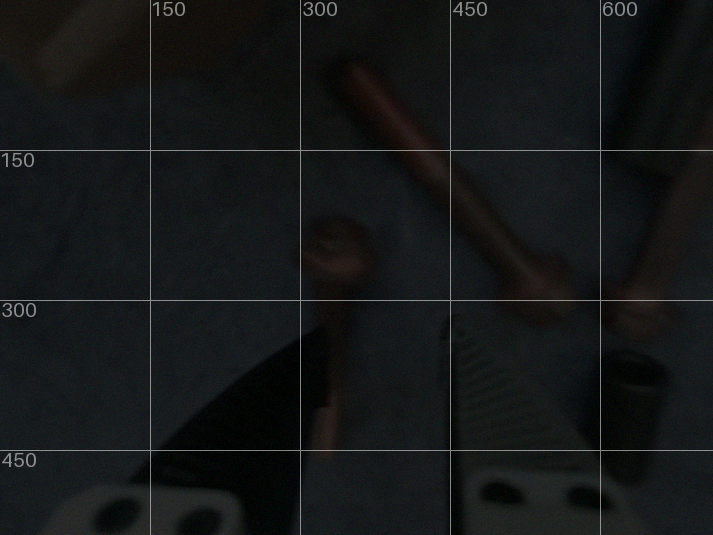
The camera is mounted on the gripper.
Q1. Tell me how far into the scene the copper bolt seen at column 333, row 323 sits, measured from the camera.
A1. approx. 136 mm

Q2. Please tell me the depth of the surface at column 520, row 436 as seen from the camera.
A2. approx. 88 mm

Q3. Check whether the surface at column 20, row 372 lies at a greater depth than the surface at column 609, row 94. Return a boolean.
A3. true

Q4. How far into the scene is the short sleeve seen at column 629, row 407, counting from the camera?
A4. approx. 131 mm

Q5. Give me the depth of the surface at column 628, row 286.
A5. approx. 123 mm

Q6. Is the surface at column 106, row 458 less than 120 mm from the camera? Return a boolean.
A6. false

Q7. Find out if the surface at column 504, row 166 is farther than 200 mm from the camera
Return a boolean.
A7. false

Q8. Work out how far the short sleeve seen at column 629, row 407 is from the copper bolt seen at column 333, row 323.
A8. approx. 81 mm

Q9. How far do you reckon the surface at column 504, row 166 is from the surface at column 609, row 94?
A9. approx. 27 mm

